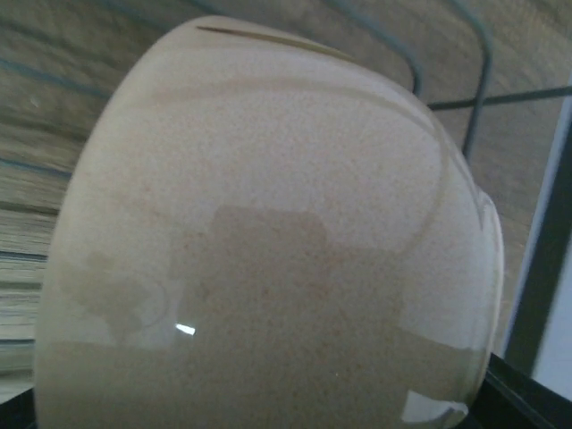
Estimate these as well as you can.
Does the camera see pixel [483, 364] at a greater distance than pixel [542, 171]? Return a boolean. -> false
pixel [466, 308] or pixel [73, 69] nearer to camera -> pixel [466, 308]
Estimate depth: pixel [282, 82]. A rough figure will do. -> about 62 mm
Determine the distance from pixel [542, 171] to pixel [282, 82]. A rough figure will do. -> about 380 mm
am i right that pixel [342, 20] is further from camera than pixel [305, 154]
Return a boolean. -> true
